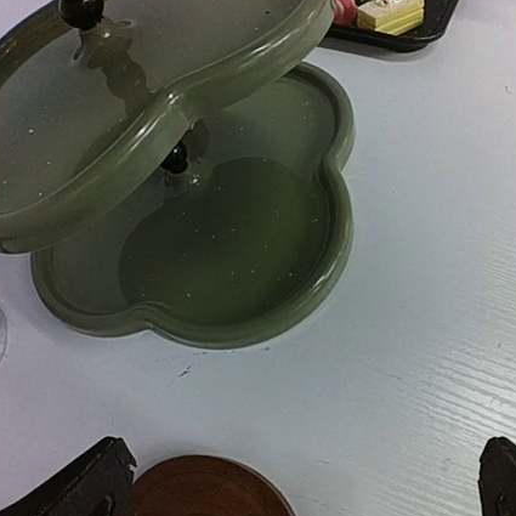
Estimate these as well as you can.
Would the yellow cake be in the half of this photo touching the neighbouring image if the neighbour went on the left?
Answer: no
Would it be wrong to say the yellow cake is in the right half of the picture?
Answer: no
